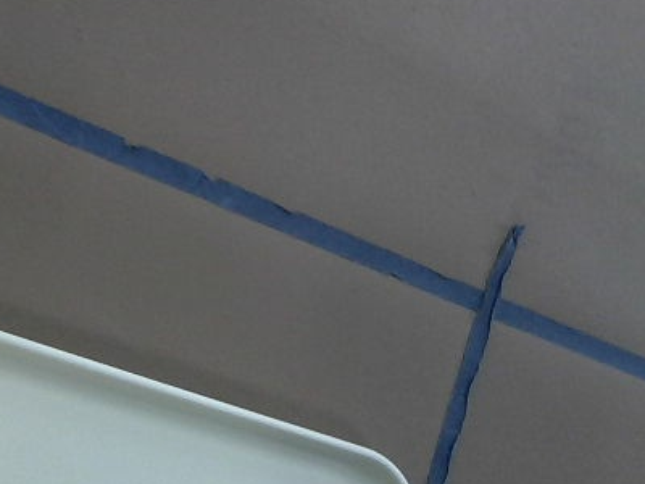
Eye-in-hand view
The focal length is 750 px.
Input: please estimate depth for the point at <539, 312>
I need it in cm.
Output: 33.8
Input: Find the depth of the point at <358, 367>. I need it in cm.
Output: 30.0
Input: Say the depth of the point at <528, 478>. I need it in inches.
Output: 13.1
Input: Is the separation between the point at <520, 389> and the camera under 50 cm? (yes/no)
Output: Yes.
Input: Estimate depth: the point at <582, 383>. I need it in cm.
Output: 34.7
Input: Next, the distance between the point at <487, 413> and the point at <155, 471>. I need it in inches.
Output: 5.7
